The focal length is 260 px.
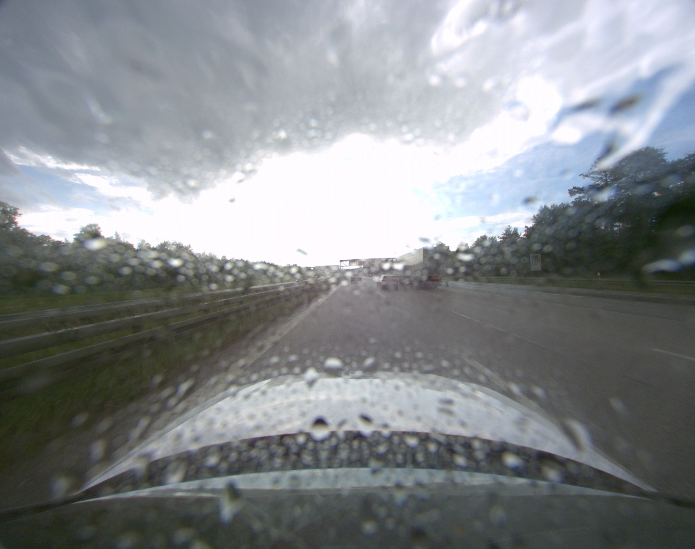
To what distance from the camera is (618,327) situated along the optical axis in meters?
7.05

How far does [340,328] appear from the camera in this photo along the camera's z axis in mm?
7427

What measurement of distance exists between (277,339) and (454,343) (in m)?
4.12

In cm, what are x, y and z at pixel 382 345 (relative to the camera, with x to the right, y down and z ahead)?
(65, 156, 568)

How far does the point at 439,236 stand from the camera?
23396 mm

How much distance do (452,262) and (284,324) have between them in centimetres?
1932

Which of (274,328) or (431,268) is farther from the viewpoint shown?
(431,268)

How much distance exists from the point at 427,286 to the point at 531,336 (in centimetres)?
1771

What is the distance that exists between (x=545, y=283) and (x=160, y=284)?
80.5 meters

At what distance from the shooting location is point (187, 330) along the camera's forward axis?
5019 millimetres

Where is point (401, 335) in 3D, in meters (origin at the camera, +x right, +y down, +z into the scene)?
(1.23, 1.55, 6.54)

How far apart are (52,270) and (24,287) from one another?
1234 centimetres

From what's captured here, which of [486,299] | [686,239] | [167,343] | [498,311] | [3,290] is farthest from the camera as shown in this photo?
[3,290]

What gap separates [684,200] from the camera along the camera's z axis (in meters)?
25.2

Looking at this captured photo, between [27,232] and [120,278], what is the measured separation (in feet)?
50.3

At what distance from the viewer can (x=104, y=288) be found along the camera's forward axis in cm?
5038

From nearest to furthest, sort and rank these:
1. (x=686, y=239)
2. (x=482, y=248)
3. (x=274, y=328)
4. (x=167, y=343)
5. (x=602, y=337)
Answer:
1. (x=167, y=343)
2. (x=602, y=337)
3. (x=274, y=328)
4. (x=686, y=239)
5. (x=482, y=248)

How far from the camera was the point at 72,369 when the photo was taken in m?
3.05

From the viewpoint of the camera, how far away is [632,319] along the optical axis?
803cm

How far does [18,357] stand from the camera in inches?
109

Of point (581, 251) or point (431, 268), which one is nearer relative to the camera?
point (431, 268)

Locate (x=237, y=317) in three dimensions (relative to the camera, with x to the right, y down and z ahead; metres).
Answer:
(-2.98, 1.13, 6.73)

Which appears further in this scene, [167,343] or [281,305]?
[281,305]
